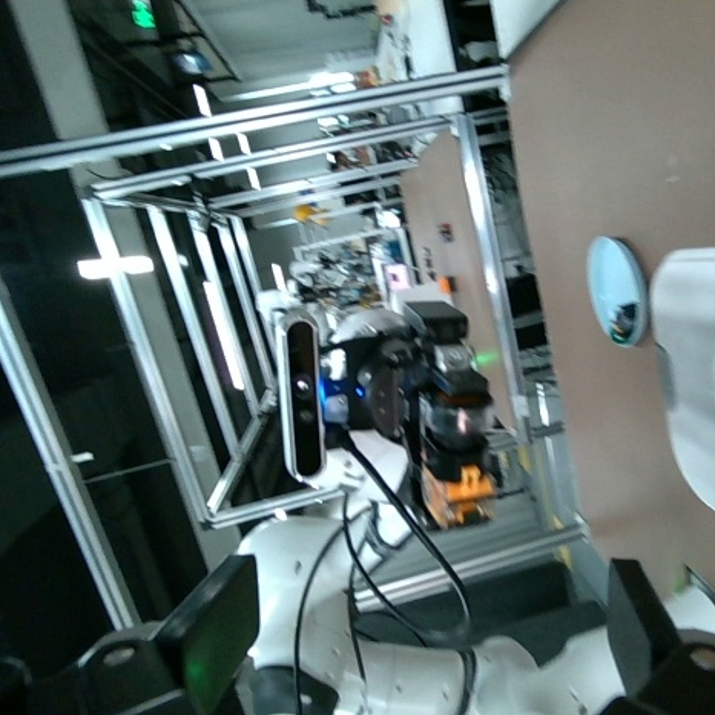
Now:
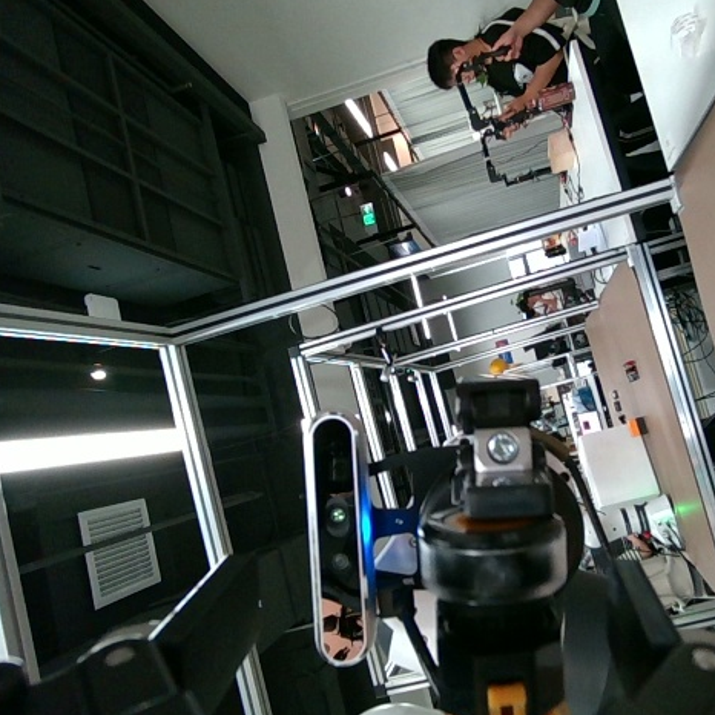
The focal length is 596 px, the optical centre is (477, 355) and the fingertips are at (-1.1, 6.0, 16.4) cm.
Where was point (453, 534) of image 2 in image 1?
[440, 402]
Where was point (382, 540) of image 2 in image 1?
[326, 400]
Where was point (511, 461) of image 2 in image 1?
[460, 364]
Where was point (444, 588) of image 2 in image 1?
[438, 426]
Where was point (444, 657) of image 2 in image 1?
[435, 457]
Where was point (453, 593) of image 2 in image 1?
[440, 429]
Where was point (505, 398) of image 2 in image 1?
[449, 326]
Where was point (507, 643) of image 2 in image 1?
[470, 449]
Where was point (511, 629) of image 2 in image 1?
[472, 444]
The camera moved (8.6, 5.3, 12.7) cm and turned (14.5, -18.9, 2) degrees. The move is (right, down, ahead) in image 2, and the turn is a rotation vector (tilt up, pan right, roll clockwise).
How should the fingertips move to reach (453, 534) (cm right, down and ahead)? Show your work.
In image 1: (440, 402)
Lens distortion: small
Without the rotation = (440, 402) rotated by (-14.5, 18.9, -2) degrees = (650, 564)
Parallax in x = 650 - 453 = 197 px
Pixels from centre = 650 - 477 = 173 px
Depth = (focal length · move right - pixels from centre · move ahead) / parallax = (596 · 8.6 - 173 · 12.7) / 197 = (5125.6 - 2197.1) / 197 = 2928.5 / 197 = 14.9 cm
Right of the camera = (x - centre x) · depth / focal length = (453 - 477) · 14.9 / 596 = -0.6 cm
Down from the camera = (y - centre y) · depth / focal length = (534 - 355) · 14.9 / 596 = 4.5 cm
Offset = (right, down, depth) - fingertips = (-0.6, 4.5, 14.9) - (-1.1, 6.0, 16.4) = (0.5, -1.5, -1.5) cm
Between the fingers? maybe
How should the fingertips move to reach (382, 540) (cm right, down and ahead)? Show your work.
In image 1: (326, 400)
Lens distortion: small
Without the rotation = (326, 400) rotated by (-14.5, 18.9, -2) degrees = (529, 558)
Parallax in x = 529 - 382 = 147 px
Pixels from centre = 529 - 477 = 52 px
Depth = (focal length · move right - pixels from centre · move ahead) / parallax = (596 · 8.6 - 52 · 12.7) / 147 = (5125.6 - 660.4) / 147 = 4465.2 / 147 = 30.4 cm
Right of the camera = (x - centre x) · depth / focal length = (382 - 477) · 30.4 / 596 = -4.8 cm
Down from the camera = (y - centre y) · depth / focal length = (540 - 355) · 30.4 / 596 = 9.4 cm
Offset = (right, down, depth) - fingertips = (-4.8, 9.4, 30.4) - (-1.1, 6.0, 16.4) = (-3.7, 3.4, 14.0) cm
Between the fingers? no
